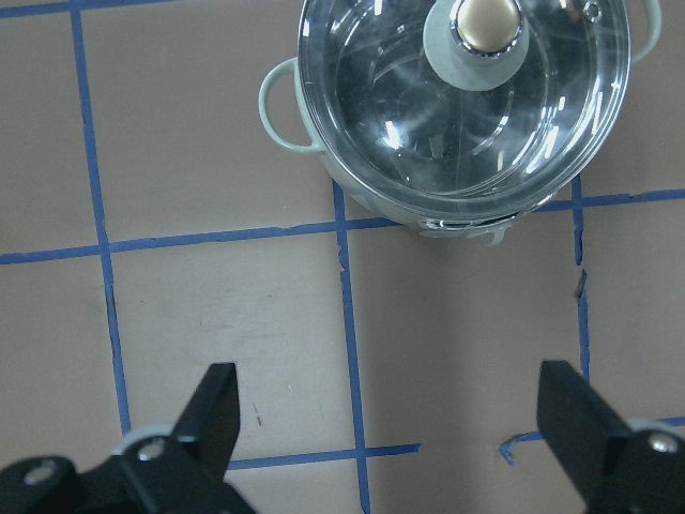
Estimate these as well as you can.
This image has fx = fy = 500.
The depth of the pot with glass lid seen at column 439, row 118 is 0.453 m.
